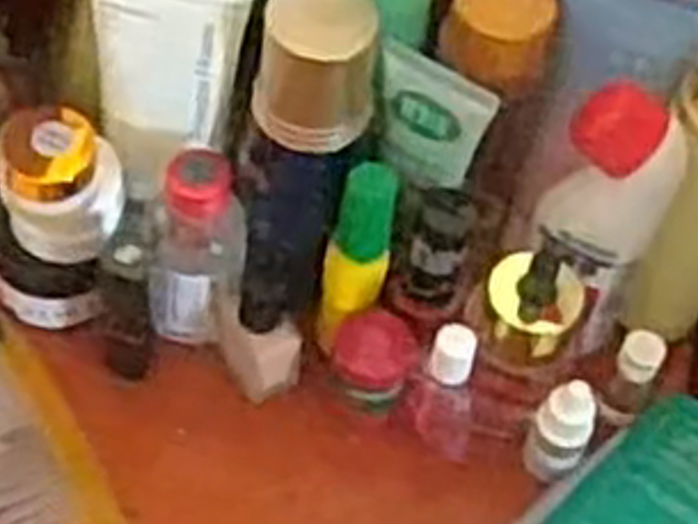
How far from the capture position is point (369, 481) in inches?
24.70

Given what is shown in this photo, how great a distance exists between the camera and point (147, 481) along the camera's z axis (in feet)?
1.999

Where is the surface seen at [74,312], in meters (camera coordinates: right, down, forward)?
(-0.104, 0.019, 0.615)

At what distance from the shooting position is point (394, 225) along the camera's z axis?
59.0cm

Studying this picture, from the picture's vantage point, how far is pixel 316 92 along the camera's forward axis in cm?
54.3

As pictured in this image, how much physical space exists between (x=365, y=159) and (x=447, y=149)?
0.107 ft

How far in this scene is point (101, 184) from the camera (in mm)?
574

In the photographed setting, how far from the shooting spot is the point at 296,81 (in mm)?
537

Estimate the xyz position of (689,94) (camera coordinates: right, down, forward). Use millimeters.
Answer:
(116, -57, 559)

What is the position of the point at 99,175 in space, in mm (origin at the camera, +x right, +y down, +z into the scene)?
(-88, -31, 573)

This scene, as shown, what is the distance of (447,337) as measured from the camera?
569 millimetres

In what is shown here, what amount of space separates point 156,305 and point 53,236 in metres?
0.050

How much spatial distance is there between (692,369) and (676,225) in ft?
0.247

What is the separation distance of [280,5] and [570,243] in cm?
14.4

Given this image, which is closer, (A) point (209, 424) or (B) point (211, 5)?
(B) point (211, 5)

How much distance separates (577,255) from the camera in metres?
0.591

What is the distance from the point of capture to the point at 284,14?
1.720ft

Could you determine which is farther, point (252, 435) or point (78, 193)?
point (252, 435)

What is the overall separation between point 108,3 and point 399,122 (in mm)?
107

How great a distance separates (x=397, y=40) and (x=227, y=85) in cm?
6.1
